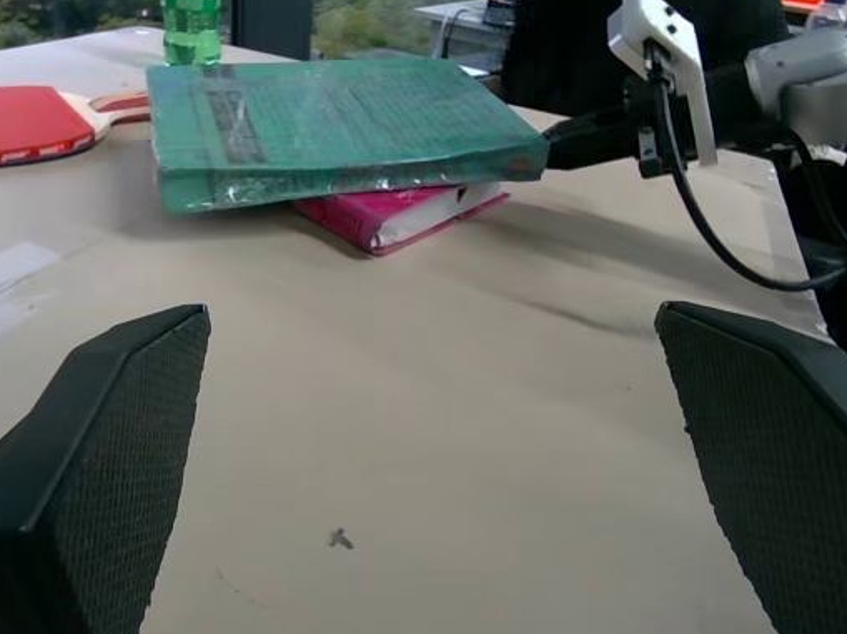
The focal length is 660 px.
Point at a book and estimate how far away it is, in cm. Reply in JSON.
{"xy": [380, 223], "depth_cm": 36.7}
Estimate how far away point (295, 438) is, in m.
0.242
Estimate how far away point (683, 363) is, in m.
0.094
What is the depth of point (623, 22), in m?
0.327
